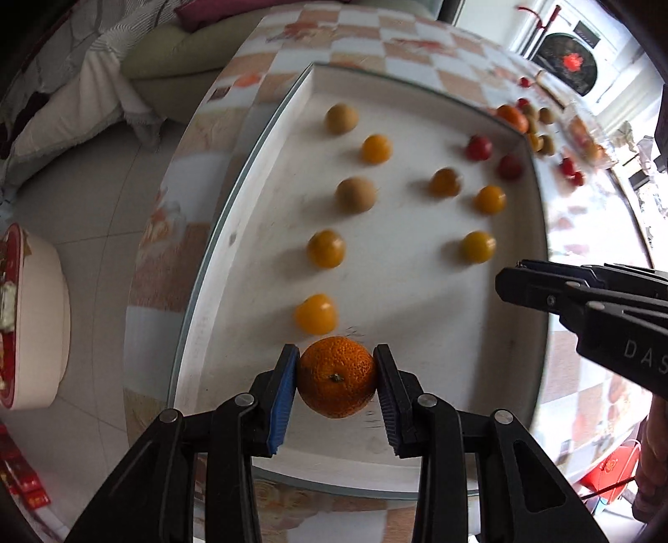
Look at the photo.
Q1. What's the depth to the surface at (375, 312)? A rough figure will do.
A1. 6 in

Q2. hey which is further back, the surface at (197, 292) or the surface at (302, 178)
A2. The surface at (302, 178)

Q3. What is the distance between the camera and the surface at (305, 305)? A rough figure will do.
A3. 5 in

Q4. The surface at (356, 91) is how far from the camera? A rough figure will do.
A4. 7 in

Q5. What's the camera's distance to the surface at (451, 178)? A rough figure will do.
A5. 6 in

Q6. What's the depth to the surface at (246, 84)? A rough figure will do.
A6. 8 in

